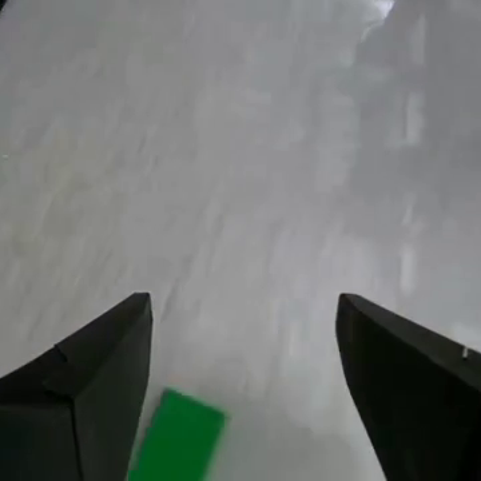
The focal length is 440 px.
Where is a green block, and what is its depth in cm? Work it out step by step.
Position in the image: (181, 441)
Opposite edges: (147, 433), (210, 459)
Size in the image = √((210 − 147)² + (459 − 433)²) = 68 px
Physical size ≈ 3.0 cm
Distance from the camera = focal length × physical size ÷ size in the image = 440 × 3.0 ÷ 68 = 19.4 cm
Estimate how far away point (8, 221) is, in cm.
24.7
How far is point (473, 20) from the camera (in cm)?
28.3
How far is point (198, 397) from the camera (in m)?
0.203
